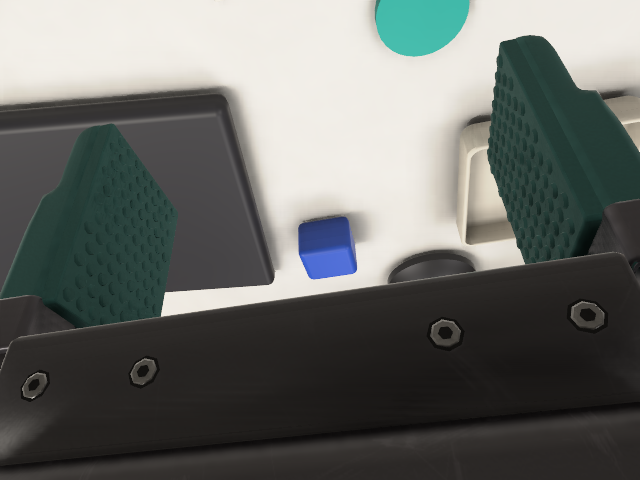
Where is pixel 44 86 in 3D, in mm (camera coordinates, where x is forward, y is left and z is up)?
(324, 189, 105)

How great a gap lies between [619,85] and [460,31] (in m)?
0.135

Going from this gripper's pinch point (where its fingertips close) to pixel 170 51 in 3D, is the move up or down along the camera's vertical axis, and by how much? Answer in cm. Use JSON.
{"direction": "up", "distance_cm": 9.5}

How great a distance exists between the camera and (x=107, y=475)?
0.061m

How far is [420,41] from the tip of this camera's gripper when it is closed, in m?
0.208

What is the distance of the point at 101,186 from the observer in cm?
11.1

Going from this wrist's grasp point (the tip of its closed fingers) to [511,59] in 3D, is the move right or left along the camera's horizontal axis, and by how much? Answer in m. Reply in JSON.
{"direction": "right", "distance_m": 0.044}

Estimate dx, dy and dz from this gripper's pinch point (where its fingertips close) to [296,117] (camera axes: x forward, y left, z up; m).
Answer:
(0.226, 0.015, 0.065)

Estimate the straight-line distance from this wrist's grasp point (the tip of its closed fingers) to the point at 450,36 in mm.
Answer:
215

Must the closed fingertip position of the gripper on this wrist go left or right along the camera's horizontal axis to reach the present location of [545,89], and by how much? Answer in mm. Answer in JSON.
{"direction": "right", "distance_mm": 47}

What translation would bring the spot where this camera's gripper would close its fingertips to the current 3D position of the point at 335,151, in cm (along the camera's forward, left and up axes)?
(25.5, -1.5, 4.5)

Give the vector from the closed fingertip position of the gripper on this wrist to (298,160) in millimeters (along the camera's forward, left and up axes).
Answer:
(262, 16, 39)

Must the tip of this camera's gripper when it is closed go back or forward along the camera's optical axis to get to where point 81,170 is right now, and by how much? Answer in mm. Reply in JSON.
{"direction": "back", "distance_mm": 18}

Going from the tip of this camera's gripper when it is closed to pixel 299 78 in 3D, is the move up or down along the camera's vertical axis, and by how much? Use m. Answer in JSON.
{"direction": "up", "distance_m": 0.085}

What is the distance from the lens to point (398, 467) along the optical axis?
54 millimetres

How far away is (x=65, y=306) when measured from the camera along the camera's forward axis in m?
0.092

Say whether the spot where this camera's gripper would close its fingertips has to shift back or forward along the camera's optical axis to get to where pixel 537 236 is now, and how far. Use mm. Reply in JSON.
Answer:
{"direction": "back", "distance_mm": 28}

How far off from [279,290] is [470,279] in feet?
1.648

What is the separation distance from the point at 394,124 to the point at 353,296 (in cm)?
31.5

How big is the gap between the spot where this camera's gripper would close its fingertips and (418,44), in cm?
20.9
